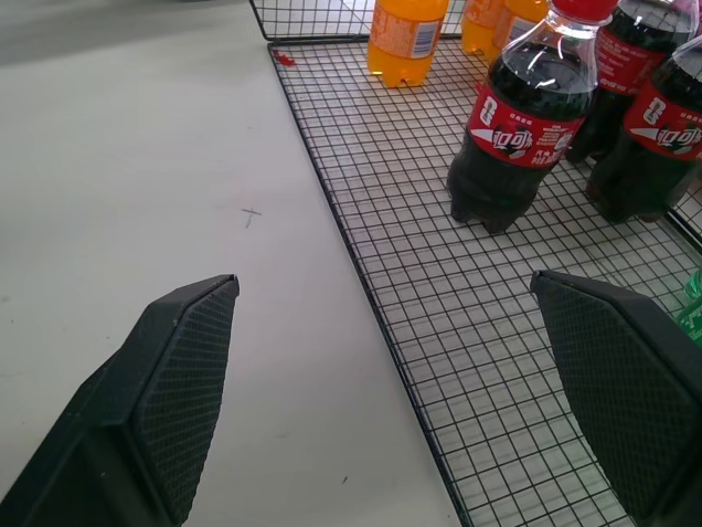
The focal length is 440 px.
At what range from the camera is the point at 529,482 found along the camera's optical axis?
202mm

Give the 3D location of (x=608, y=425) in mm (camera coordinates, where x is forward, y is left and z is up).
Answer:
(74, -44, -28)

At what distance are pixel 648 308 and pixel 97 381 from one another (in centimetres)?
8.6

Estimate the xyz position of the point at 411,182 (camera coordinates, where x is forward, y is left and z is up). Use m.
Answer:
(0.328, -0.045, 0.060)

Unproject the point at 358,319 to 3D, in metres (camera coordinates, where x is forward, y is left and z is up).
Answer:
(0.247, -0.004, -0.032)

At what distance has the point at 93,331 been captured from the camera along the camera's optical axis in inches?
8.67

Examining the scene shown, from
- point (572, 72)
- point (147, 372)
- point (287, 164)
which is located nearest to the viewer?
point (147, 372)

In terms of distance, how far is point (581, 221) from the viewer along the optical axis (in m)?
0.324

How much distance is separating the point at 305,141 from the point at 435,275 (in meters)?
0.148

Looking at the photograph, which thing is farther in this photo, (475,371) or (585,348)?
(475,371)

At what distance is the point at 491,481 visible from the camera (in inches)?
7.91

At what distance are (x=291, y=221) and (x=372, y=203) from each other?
0.060 meters

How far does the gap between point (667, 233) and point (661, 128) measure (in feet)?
0.317

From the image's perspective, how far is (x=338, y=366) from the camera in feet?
0.748

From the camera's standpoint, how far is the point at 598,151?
0.349 metres

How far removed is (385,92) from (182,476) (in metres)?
0.387

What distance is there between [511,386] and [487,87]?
0.545 feet

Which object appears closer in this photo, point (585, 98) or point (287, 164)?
point (585, 98)

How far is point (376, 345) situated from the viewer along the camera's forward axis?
239mm

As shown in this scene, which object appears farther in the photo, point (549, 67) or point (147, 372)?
point (549, 67)

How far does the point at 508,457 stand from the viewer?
0.685ft

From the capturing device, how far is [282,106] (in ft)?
1.192

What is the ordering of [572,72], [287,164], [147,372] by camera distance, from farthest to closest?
[287,164] → [572,72] → [147,372]
